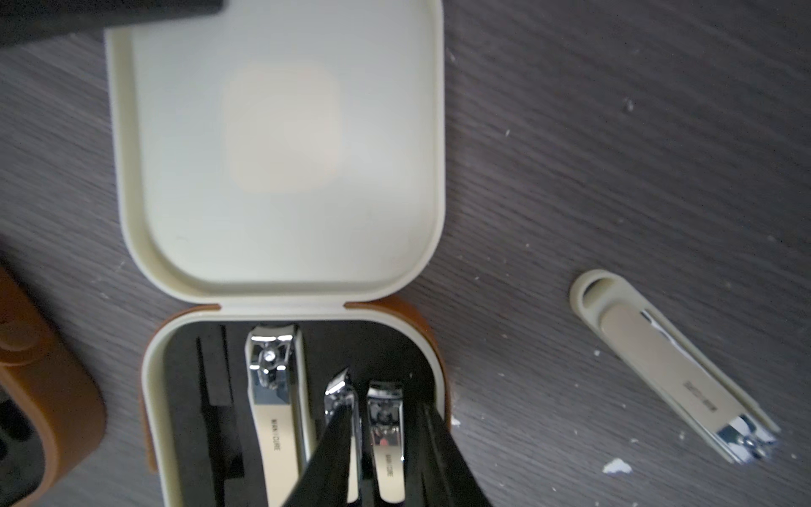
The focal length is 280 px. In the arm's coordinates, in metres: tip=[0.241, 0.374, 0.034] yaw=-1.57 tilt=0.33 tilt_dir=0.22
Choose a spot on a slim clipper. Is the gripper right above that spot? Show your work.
Slim clipper: pixel (384, 396)
Going straight down, the gripper lands at: (401, 381)
Gap right in the image ≈ -0.004 m
Gap up in the image ≈ 0.008 m (measured in the arm's xy plane; from this camera angle, the point appears below the landing spot)
Image right, in the arm's axes = (cos(yaw), sin(yaw)) = (cos(-1.57), sin(-1.57)) = (0.001, -1.000)
Image up, in the arm's axes = (-sin(yaw), cos(yaw)) = (1.000, 0.001)
Move = gap right × image right + gap up × image up = -0.004 × (0.001, -1.000) + 0.008 × (1.000, 0.001) = (0.008, 0.004) m
New position = tip + move = (0.241, 0.374) + (0.008, 0.004) = (0.249, 0.378) m
Distance to move = √(0.008² + 0.004²) = 0.009 m
Lined up (within 0.02 m)? 0.009 < 0.02, so yes
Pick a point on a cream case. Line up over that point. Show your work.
Cream case: pixel (277, 106)
Going straight down, the gripper lands at: (401, 381)
Gap right in the image ≈ -0.042 m
Gap up in the image ≈ 0.096 m
Image right, in the arm's axes = (cos(yaw), sin(yaw)) = (cos(-1.57), sin(-1.57)) = (0.001, -1.000)
Image up, in the arm's axes = (-sin(yaw), cos(yaw)) = (1.000, 0.001)
Move = gap right × image right + gap up × image up = -0.042 × (0.001, -1.000) + 0.096 × (1.000, 0.001) = (0.096, 0.042) m
New position = tip + move = (0.241, 0.374) + (0.096, 0.042) = (0.337, 0.416) m
Distance to move = √(0.096² + 0.042²) = 0.105 m
Already lined up (within 0.02 m)? 0.105 ≥ 0.02, so no
